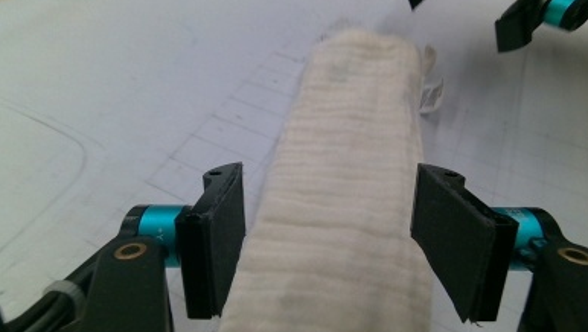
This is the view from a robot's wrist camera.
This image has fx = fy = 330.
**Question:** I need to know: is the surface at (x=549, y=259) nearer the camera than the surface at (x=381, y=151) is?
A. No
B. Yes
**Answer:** B. Yes

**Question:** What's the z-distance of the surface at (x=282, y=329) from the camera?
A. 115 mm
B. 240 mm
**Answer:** A. 115 mm

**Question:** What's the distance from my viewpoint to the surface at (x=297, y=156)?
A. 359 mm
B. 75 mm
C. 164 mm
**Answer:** C. 164 mm

